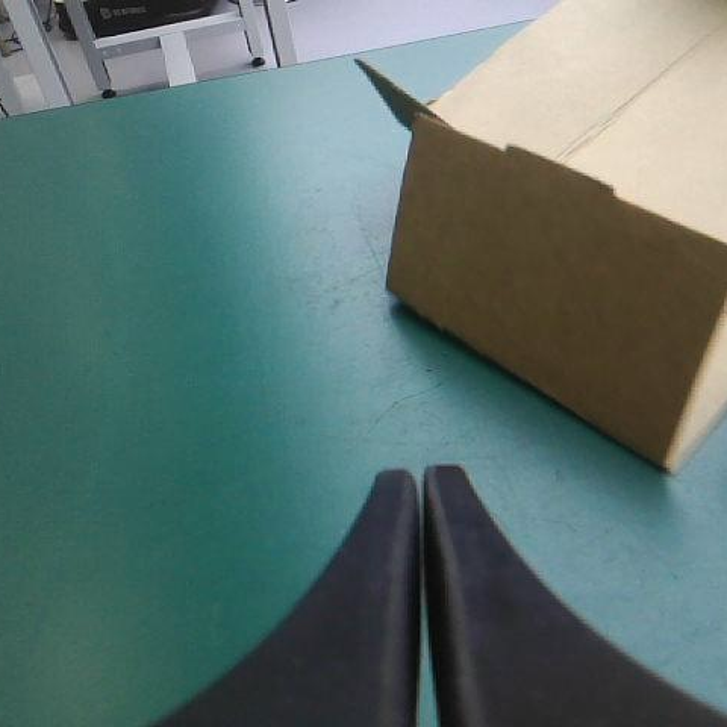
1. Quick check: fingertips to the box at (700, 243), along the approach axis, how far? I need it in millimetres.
180
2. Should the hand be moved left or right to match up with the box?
right
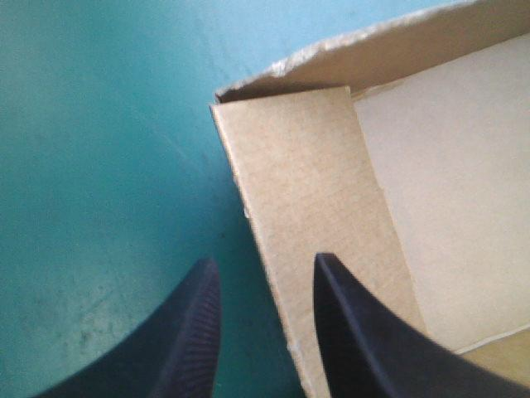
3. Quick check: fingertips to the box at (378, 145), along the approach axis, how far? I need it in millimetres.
171
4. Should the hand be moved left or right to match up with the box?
right
